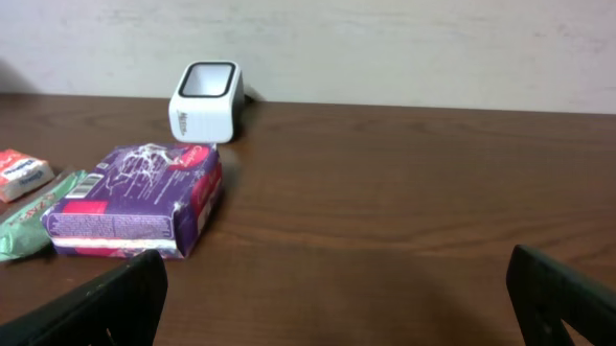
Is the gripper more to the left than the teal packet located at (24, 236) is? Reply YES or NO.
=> NO
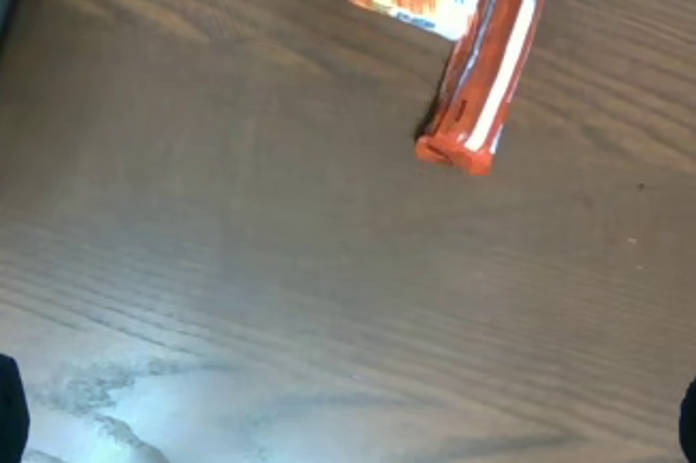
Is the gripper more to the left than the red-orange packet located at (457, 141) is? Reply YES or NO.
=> YES
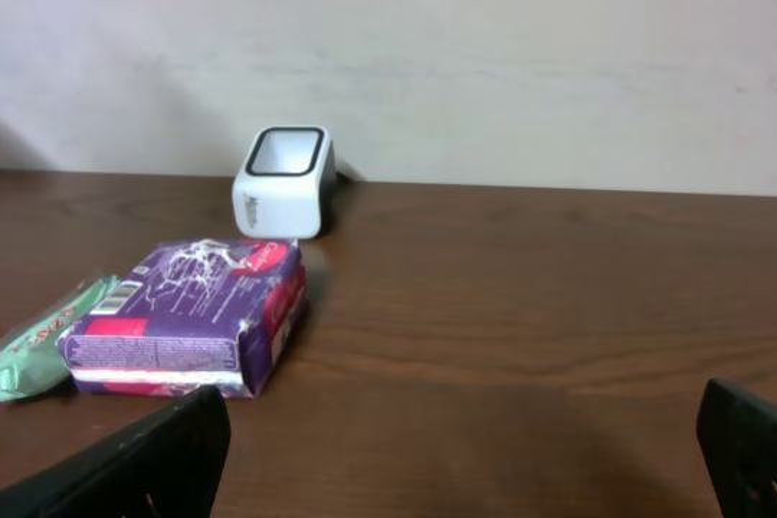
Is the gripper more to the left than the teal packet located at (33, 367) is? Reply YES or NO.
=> NO
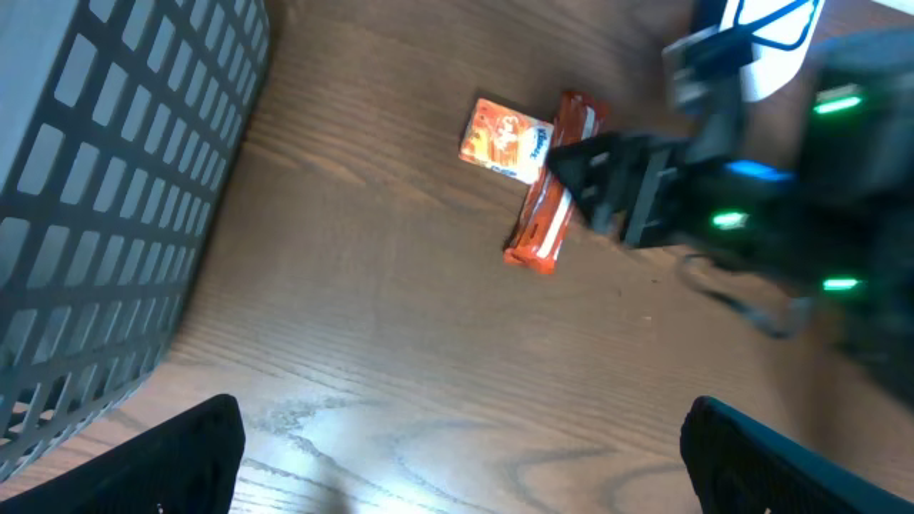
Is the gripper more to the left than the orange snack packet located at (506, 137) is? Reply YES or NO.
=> YES
